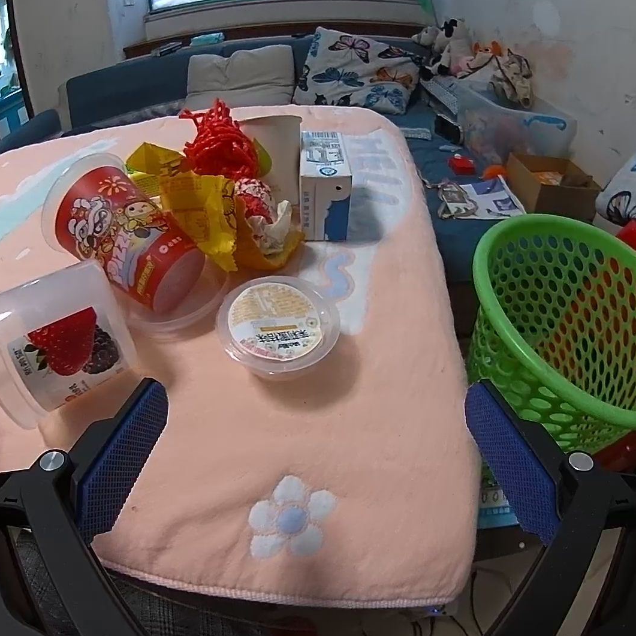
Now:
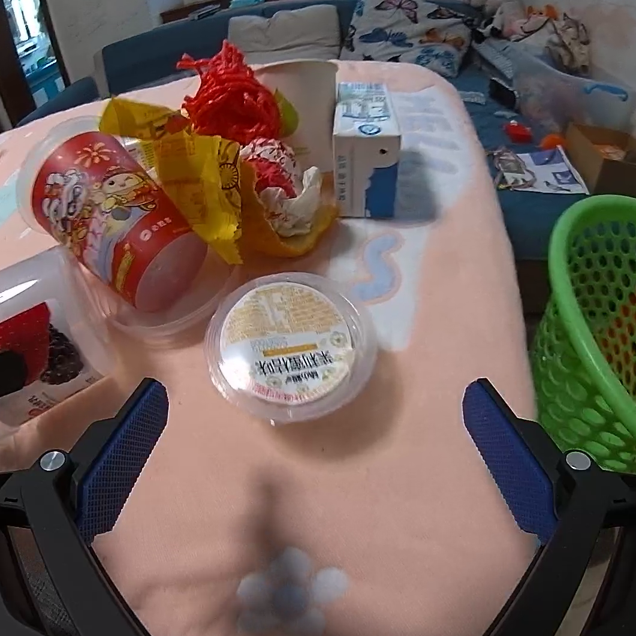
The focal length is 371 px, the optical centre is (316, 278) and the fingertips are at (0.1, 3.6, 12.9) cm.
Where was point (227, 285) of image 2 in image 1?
[224, 288]
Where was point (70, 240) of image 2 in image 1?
[95, 254]
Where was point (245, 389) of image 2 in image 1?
[250, 352]
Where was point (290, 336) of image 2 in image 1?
[278, 319]
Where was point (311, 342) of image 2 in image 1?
[292, 324]
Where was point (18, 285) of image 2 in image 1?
[63, 288]
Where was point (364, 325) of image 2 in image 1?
[330, 310]
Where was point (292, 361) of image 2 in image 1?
[280, 335]
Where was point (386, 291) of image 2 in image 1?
[343, 293]
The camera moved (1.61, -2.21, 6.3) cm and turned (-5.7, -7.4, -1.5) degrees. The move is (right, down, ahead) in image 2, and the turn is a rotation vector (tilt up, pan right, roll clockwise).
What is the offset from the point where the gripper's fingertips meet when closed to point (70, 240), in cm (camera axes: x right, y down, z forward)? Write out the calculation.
Match in image 1: (95, 254)
Lens distortion: too large to triangulate
Estimated depth ≈ 17.2 cm
Right of the camera ≈ -13.7 cm
Down from the camera ≈ -2.1 cm
From the fingertips = (right, down, depth) - fingertips = (-13.7, -2.1, 17.2) - (0.1, 3.6, 12.9) = (-13.8, -5.7, 4.3) cm
Between the fingers? no
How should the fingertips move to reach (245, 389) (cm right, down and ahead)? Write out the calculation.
Match in image 1: (250, 352)
Lens distortion: small
Corrected for the turn = (250, 352) rotated by (5.7, 7.4, 1.5) degrees = (298, 312)
Shift in y = 312 - 389 = -77 px
Pixels from centre = 312 - 278 = 34 px
Depth = (focal length * move down - pixels from centre * move ahead) / shift = (371 * (-2.21) - 34 * 6.3) / (-77) = (-819.91 - 214.2) / (-77) = -1034.11 / (-77) = 13.4 cm
Right of the camera ≈ -2.7 cm
Down from the camera ≈ 4.2 cm
From the fingertips = (right, down, depth) - fingertips = (-2.7, 4.2, 13.4) - (0.1, 3.6, 12.9) = (-2.8, 0.6, 0.5) cm
Between the fingers? maybe
